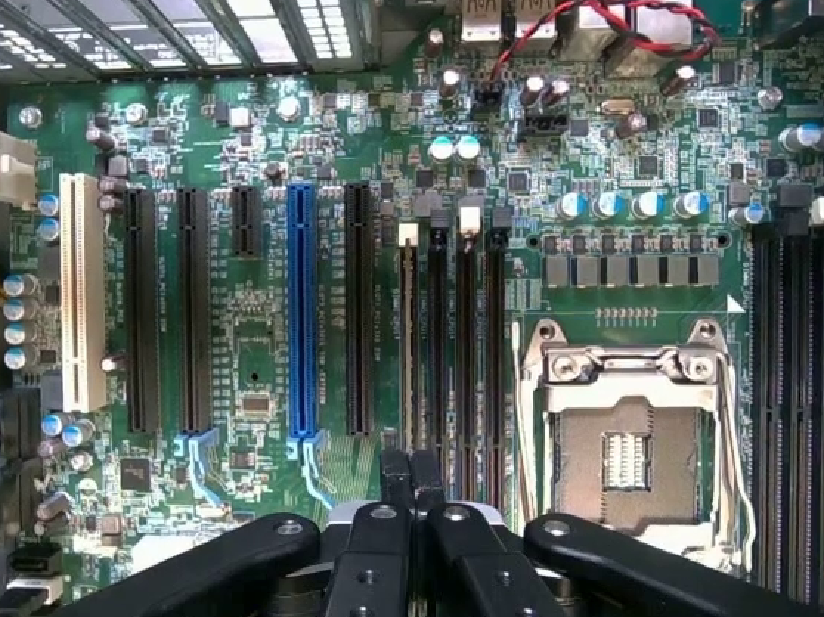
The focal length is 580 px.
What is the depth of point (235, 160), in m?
0.22
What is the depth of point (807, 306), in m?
0.20
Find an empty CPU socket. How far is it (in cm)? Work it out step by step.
Pixel: (628, 452)
Opposite edges: (520, 427), (712, 429)
Apparent size = √((712 - 520)² + (429 - 427)²) = 192 px
Real size ≈ 6.8 cm
Depth = focal length × real size / apparent size = 580 × 6.8 / 192 = 20.5 cm
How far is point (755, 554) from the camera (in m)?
0.20
